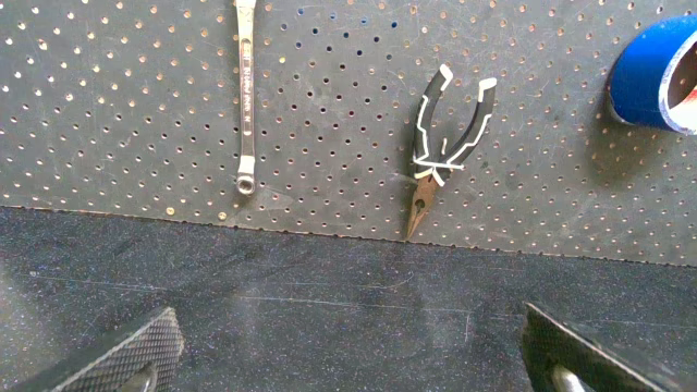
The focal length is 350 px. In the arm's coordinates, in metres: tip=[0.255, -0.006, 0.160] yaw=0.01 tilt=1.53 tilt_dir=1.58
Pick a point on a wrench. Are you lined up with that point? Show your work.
Wrench: pixel (247, 98)
Where the gripper would land if lowered straight down: below the picture
Offset right in the picture ≈ -0.098 m
Offset up in the picture ≈ 0.239 m
Picture right, in the arm's axes = (cos(yaw), sin(yaw)) = (cos(0.01), sin(0.01)) = (1.000, 0.010)
Picture up, in the arm's axes = (-sin(yaw), cos(yaw)) = (-0.010, 1.000)
Move = offset right × picture right + offset up × picture up = -0.098 × (1.000, 0.010) + 0.239 × (-0.010, 1.000) = (-0.100, 0.238) m
Target = tip + move = (0.255, -0.006) + (-0.100, 0.238) = (0.155, 0.232) m
Distance to move = √((-0.100)² + 0.238²) = 0.258 m
Lined up (within 0.02 m)? 0.258 ≥ 0.02, so no
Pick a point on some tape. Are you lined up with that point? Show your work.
Tape: pixel (653, 75)
Where the gripper would land if lowered straight down: below the picture
Offset right in the picture ≈ 0.226 m
Offset up in the picture ≈ 0.239 m
Picture right, in the arm's axes = (cos(yaw), sin(yaw)) = (cos(0.01), sin(0.01)) = (1.000, 0.010)
Picture up, in the arm's axes = (-sin(yaw), cos(yaw)) = (-0.010, 1.000)
Move = offset right × picture right + offset up × picture up = 0.226 × (1.000, 0.010) + 0.239 × (-0.010, 1.000) = (0.224, 0.241) m
Target = tip + move = (0.255, -0.006) + (0.224, 0.241) = (0.479, 0.235) m
Distance to move = √(0.224² + 0.241²) = 0.329 m
Lined up (within 0.02 m)? 0.329 ≥ 0.02, so no
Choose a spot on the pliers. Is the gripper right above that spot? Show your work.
Pliers: pixel (424, 194)
Where the gripper would land if lowered straight down: below the picture
Offset right in the picture ≈ 0.074 m
Offset up in the picture ≈ 0.231 m
Picture right, in the arm's axes = (cos(yaw), sin(yaw)) = (cos(0.01), sin(0.01)) = (1.000, 0.010)
Picture up, in the arm's axes = (-sin(yaw), cos(yaw)) = (-0.010, 1.000)
Move = offset right × picture right + offset up × picture up = 0.074 × (1.000, 0.010) + 0.231 × (-0.010, 1.000) = (0.072, 0.232) m
Target = tip + move = (0.255, -0.006) + (0.072, 0.232) = (0.327, 0.226) m
Distance to move = √(0.072² + 0.232²) = 0.243 m
Lined up (within 0.02 m)? 0.243 ≥ 0.02, so no
